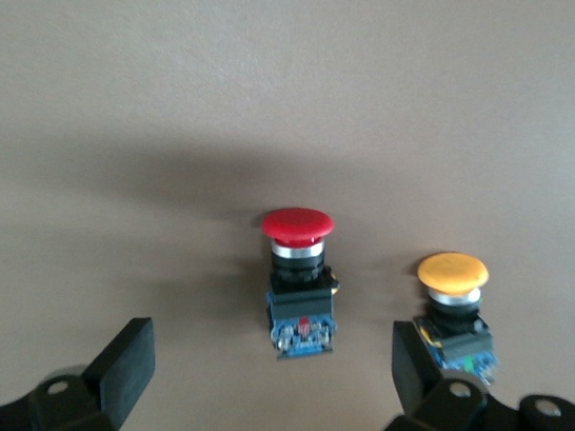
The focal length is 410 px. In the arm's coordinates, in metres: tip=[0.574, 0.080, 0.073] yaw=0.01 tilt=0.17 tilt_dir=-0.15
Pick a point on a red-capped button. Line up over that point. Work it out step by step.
Red-capped button: at (298, 276)
Going straight down, the gripper lands at: (261, 264)
Gap right in the image ≈ 0.017 m
Gap up in the image ≈ 0.002 m
Image right, in the arm's axes = (cos(yaw), sin(yaw)) = (cos(0.01), sin(0.01)) = (1.000, 0.010)
Image up, in the arm's axes = (-sin(yaw), cos(yaw)) = (-0.010, 1.000)
Move = gap right × image right + gap up × image up = 0.017 × (1.000, 0.010) + 0.002 × (-0.010, 1.000) = (0.017, 0.002) m
Target = tip + move = (0.574, 0.080) + (0.017, 0.002) = (0.591, 0.082) m
Distance to move = √(0.017² + 0.002²) = 0.017 m
Lined up before moving (within 0.02 m)? 0.017 < 0.02, so yes
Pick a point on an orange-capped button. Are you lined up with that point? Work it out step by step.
Orange-capped button: at (452, 292)
Going straight down, the gripper lands at: (261, 264)
Gap right in the image ≈ 0.106 m
Gap up in the image ≈ -0.014 m
Image right, in the arm's axes = (cos(yaw), sin(yaw)) = (cos(0.01), sin(0.01)) = (1.000, 0.010)
Image up, in the arm's axes = (-sin(yaw), cos(yaw)) = (-0.010, 1.000)
Move = gap right × image right + gap up × image up = 0.106 × (1.000, 0.010) + (-0.014) × (-0.010, 1.000) = (0.106, -0.013) m
Target = tip + move = (0.574, 0.080) + (0.106, -0.013) = (0.680, 0.067) m
Distance to move = √(0.106² + (-0.013)²) = 0.107 m
Lined up (within 0.02 m)? 0.107 ≥ 0.02, so no
